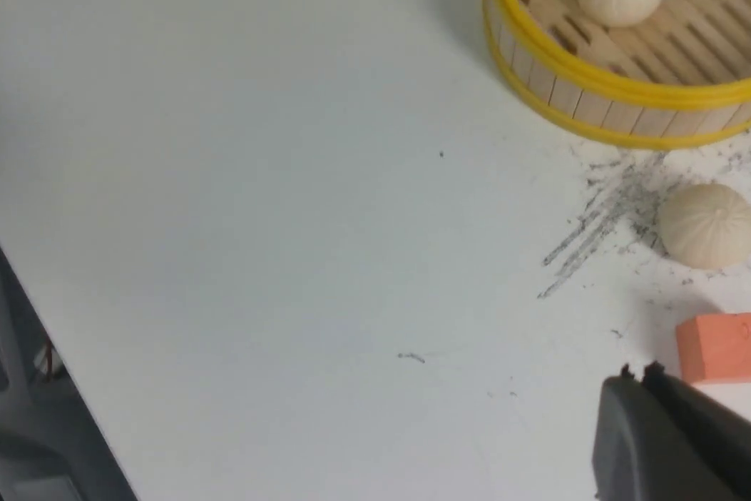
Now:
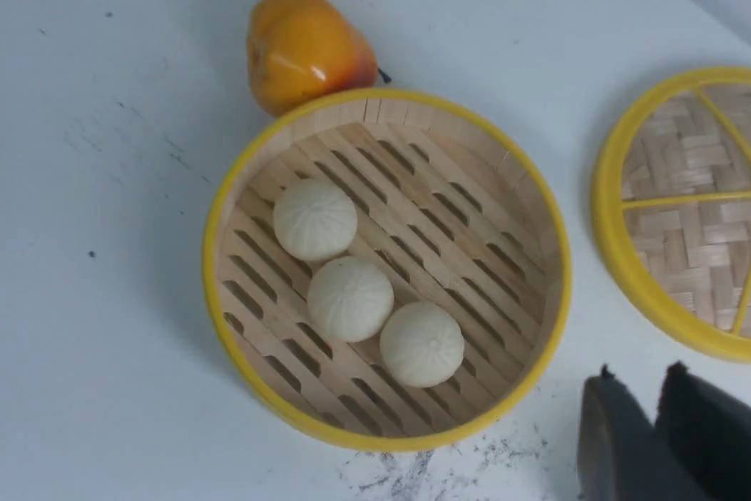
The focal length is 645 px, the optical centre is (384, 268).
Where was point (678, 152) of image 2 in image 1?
out of view
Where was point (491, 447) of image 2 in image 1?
[736, 155]
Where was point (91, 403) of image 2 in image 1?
[358, 61]
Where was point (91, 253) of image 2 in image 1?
out of view
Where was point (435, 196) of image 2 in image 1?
out of view
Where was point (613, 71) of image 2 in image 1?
out of view
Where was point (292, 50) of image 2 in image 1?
out of view
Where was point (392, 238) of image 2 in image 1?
out of view
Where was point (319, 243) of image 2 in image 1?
out of view
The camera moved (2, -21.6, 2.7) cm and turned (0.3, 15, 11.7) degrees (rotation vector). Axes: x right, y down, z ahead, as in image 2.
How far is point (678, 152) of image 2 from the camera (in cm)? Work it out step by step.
Same point in image 1: out of view, so can't triangulate
Estimated depth ≈ 44.8 cm
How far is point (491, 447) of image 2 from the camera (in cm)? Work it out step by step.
Same point in image 1: (736, 155)
Lens distortion: small
With the camera's turn undone = (736, 155) rotated by (-0.3, -15, -11.7) degrees = (515, 122)
Disparity in y = 122 - 447 = -325 px
Pixels from centre = 122 - 268 = -146 px
Depth = (focal length · move down - pixels from centre · move ahead) / disparity = (645 · (-21.6) - (-146) · 2.7) / (-325) = (-13932 - (-394.2)) / (-325) = -13537.8 / (-325) = 41.7 cm
